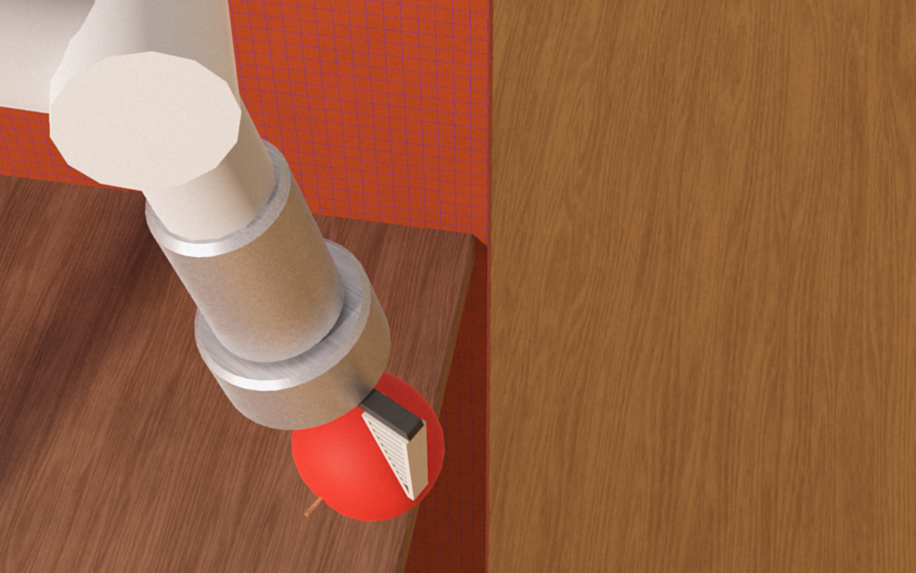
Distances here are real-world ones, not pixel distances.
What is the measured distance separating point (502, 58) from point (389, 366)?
4.257 feet

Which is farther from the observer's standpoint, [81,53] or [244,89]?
[244,89]

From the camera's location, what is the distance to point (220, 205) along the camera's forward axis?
0.542 meters

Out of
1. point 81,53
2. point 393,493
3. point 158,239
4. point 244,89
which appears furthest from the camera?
point 244,89

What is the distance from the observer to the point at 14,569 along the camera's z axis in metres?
1.104

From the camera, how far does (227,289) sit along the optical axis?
0.572 m

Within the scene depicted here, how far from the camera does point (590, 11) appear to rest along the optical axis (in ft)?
8.222

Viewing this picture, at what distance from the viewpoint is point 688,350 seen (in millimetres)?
2084

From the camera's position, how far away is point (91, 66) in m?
0.470

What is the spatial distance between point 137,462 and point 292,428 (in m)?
0.551

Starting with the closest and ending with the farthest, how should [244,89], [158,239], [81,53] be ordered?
[81,53], [158,239], [244,89]

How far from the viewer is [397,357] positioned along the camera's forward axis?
47.89 inches

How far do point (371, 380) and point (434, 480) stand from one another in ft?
0.333

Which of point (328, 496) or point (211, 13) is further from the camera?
point (328, 496)

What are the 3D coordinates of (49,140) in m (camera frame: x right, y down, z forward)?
(-0.325, -0.116, 1.299)

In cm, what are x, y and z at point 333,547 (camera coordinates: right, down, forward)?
(-8.5, 17.8, 111.3)

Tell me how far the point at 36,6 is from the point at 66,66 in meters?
0.020

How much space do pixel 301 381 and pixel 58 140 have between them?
158 millimetres

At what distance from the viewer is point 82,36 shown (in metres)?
0.480

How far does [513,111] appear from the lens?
2.367m

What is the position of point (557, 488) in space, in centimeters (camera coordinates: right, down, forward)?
(11.8, 24.2, 195.3)

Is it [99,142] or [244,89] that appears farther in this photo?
[244,89]

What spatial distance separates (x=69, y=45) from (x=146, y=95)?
0.027m
